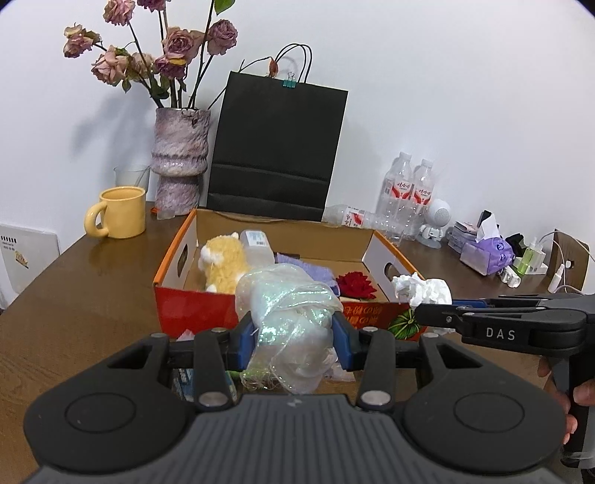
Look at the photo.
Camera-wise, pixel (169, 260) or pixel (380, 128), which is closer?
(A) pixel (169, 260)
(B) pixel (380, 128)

(A) pixel (169, 260)

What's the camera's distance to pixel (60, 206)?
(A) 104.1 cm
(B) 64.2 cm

(B) 64.2 cm

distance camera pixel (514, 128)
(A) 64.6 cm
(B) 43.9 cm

(A) 64.6 cm

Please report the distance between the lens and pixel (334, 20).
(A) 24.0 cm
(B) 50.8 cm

(B) 50.8 cm

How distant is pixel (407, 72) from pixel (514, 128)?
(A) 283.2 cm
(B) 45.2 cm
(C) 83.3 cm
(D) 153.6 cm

(B) 45.2 cm

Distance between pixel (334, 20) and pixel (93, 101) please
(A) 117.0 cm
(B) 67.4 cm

(B) 67.4 cm

